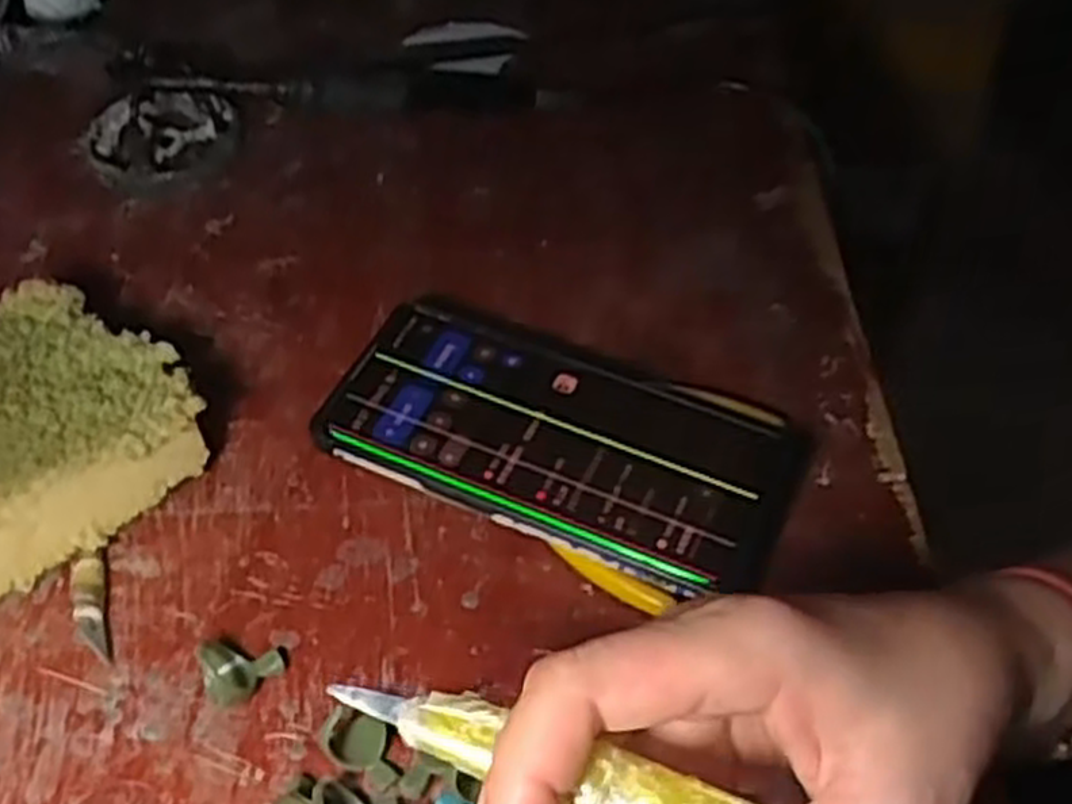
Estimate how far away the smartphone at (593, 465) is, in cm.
39.6
